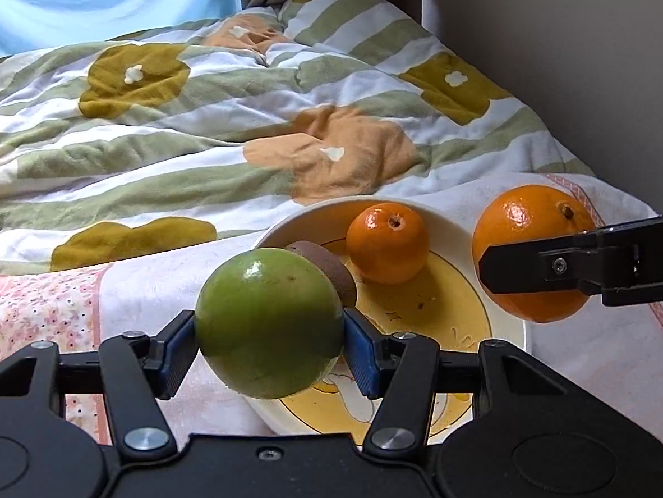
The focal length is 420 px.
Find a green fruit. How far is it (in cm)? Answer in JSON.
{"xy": [267, 321], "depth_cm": 11.9}
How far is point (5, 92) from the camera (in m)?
0.909
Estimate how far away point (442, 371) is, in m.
0.092
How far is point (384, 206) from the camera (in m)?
0.288
